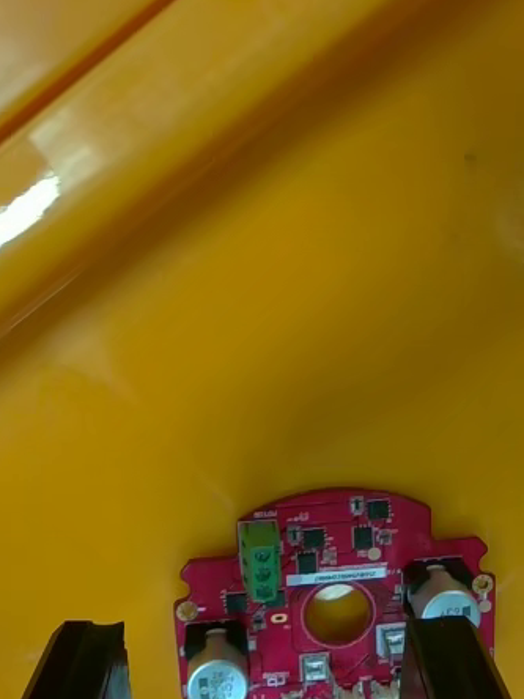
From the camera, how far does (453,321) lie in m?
0.156

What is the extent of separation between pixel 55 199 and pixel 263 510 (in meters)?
0.110

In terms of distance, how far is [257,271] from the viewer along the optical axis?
0.149 metres

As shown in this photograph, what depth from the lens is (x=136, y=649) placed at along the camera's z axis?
182mm

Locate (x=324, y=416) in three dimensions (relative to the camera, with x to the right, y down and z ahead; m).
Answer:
(0.016, 0.017, 0.162)

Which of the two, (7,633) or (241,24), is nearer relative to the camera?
(241,24)

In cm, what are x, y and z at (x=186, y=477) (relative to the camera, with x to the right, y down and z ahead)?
(-2.0, 3.4, 16.5)

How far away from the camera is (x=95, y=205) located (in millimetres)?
81

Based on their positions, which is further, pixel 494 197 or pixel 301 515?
pixel 301 515

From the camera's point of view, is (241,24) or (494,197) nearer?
(241,24)

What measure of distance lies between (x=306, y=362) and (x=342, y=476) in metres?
0.035

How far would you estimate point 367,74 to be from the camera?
0.448 feet

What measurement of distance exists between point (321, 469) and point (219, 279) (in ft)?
0.192

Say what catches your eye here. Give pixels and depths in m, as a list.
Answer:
- circuit board (332,630): 0.176 m

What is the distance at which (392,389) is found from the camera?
6.32 inches

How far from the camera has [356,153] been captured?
14.2 centimetres

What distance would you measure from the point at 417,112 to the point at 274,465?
9.4 centimetres

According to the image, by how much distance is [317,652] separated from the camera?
174 mm
